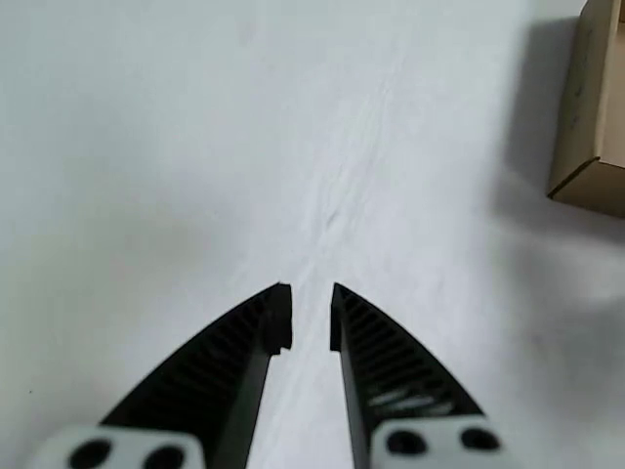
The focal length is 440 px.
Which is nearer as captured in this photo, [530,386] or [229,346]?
[229,346]

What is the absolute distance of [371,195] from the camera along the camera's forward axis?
262 mm

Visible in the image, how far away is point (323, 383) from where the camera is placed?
0.761ft

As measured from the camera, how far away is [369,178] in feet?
0.872

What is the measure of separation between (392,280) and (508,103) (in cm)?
13.9

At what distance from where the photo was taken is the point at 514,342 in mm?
238

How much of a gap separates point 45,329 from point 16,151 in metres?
0.112

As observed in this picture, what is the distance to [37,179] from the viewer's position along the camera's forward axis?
0.266 m

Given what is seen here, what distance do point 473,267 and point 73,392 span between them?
22.6cm

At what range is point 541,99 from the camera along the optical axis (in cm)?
28.1

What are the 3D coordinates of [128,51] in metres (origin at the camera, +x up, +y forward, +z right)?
(0.116, 0.291, -0.116)

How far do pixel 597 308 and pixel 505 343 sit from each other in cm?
5.6

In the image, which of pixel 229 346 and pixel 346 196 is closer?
pixel 229 346

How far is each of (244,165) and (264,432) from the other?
0.488ft

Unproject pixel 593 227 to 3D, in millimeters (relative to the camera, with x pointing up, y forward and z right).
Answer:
(1, 256, 166)

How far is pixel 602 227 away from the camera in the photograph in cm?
25.5

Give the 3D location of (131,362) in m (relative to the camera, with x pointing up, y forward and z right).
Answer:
(-0.071, 0.236, -0.092)

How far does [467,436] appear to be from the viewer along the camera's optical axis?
75 mm

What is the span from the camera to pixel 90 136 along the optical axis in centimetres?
27.4

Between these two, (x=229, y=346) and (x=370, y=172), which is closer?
(x=229, y=346)

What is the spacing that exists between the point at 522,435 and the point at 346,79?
225mm
